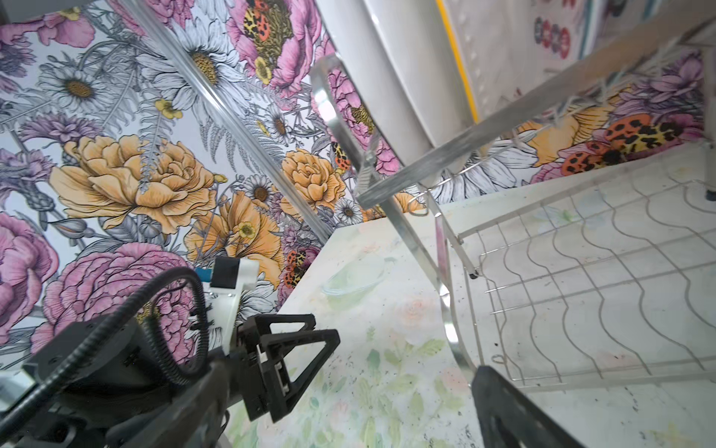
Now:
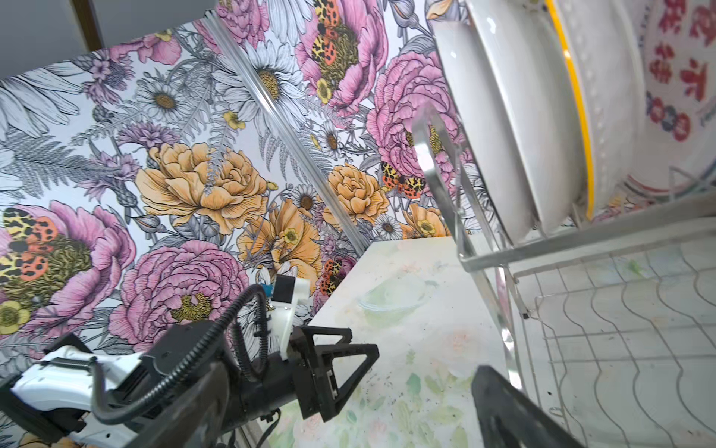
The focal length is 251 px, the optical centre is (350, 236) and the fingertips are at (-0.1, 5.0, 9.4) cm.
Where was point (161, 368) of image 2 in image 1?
[42, 376]
